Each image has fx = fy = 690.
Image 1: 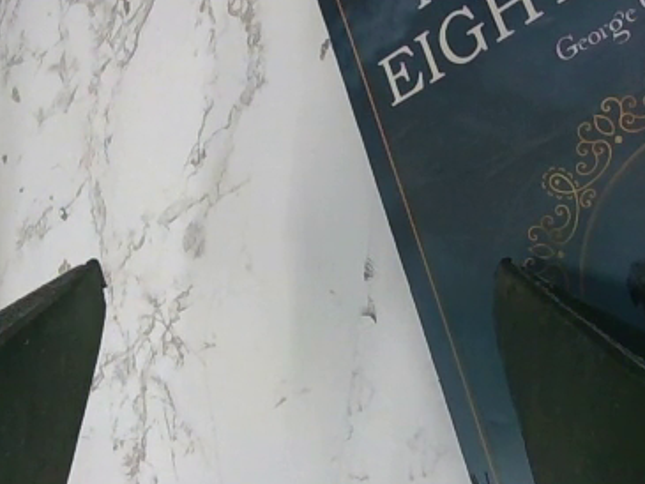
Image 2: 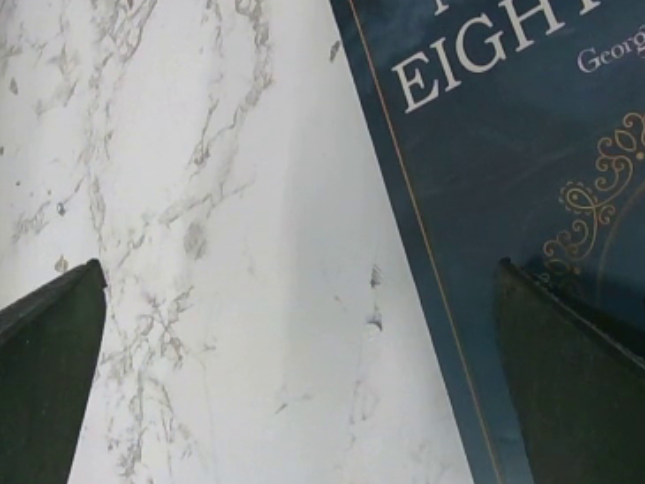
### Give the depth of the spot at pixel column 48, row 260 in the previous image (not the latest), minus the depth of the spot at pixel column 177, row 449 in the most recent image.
70 millimetres.

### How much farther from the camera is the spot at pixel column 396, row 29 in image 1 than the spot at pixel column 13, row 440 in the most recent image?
71 millimetres.

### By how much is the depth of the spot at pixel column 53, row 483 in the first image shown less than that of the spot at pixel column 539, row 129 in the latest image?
28 millimetres.

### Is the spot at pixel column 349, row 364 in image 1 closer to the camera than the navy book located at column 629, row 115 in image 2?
No.

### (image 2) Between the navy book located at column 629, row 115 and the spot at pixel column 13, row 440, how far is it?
126 millimetres.

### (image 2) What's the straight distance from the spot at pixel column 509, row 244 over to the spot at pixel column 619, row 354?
61 millimetres.

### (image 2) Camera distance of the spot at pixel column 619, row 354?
97 millimetres.

